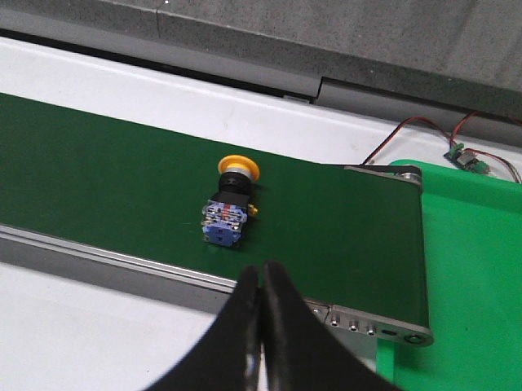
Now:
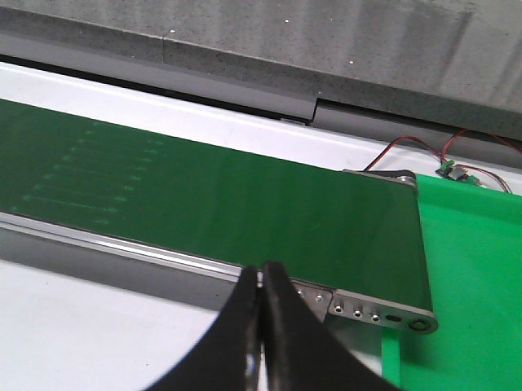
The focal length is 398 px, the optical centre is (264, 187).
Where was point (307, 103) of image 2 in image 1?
[312, 79]
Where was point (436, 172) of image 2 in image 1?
[444, 156]
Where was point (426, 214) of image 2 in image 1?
[430, 205]
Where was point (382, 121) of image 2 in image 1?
[390, 100]
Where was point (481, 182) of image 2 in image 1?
[490, 168]
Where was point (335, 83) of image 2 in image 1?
[341, 62]
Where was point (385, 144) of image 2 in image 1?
[394, 124]
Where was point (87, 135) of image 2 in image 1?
[80, 131]
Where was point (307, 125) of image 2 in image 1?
[311, 102]
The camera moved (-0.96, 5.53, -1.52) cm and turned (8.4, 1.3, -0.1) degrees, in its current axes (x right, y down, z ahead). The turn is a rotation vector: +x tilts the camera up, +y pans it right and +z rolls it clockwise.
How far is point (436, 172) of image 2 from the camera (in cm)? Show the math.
In image 1: (444, 156)
Lens distortion: small
Without the rotation = (444, 156) rotated by (-8.4, -1.3, 0.1) degrees = (433, 215)
Parallax in y = 215 - 172 = 43 px
Pixels from centre = 215 - 187 = 28 px
Depth = (focal length × move down - pixels from centre × move ahead) / parallax = (398 × 5.53 - 28 × (-1.52)) / 43 = (2200.94 - (-42.56)) / 43 = 2243.5 / 43 = 52.2 cm
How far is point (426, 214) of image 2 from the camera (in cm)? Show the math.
In image 1: (430, 205)
Lens distortion: small
Without the rotation = (430, 205) rotated by (-8.4, -1.3, 0.1) degrees = (422, 264)
Parallax in y = 264 - 214 = 50 px
Pixels from centre = 264 - 187 = 77 px
Depth = (focal length × move down - pixels from centre × move ahead) / parallax = (398 × 5.53 - 77 × (-1.52)) / 50 = (2200.94 - (-117.04)) / 50 = 2317.98 / 50 = 46.4 cm
